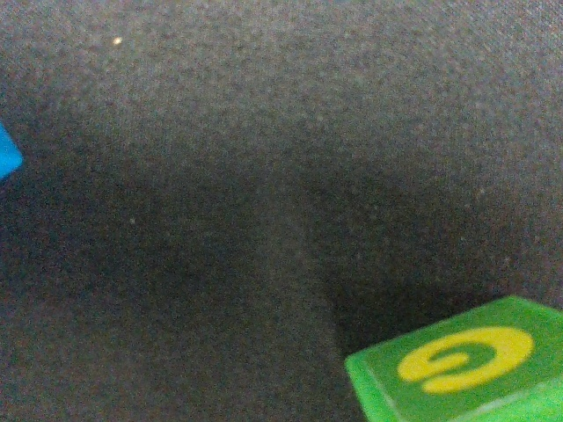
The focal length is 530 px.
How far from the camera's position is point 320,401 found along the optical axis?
92 millimetres

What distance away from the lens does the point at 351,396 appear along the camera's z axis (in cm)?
9.2

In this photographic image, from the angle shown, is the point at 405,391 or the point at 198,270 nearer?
the point at 405,391

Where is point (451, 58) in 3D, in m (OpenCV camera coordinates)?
(0.028, -0.026, 0.091)

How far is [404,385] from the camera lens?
0.231ft

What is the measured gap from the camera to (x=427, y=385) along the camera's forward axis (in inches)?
2.67

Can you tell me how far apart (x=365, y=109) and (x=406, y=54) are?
11 millimetres

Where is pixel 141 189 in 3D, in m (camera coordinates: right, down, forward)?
(-0.024, -0.004, 0.092)

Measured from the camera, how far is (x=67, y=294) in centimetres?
9.2

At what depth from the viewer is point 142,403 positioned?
0.09 metres

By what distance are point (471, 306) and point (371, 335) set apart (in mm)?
17

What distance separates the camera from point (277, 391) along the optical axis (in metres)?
0.09

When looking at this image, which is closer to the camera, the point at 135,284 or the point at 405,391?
the point at 405,391

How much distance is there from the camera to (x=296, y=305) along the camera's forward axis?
0.09 metres

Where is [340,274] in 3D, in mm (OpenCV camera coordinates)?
(10, 11, 91)

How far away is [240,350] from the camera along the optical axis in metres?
0.09

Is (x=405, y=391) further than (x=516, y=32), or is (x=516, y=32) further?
(x=516, y=32)

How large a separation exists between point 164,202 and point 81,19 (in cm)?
3.4

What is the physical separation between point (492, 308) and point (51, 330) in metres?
0.07

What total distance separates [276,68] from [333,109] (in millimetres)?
12

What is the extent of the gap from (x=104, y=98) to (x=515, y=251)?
7.4 centimetres
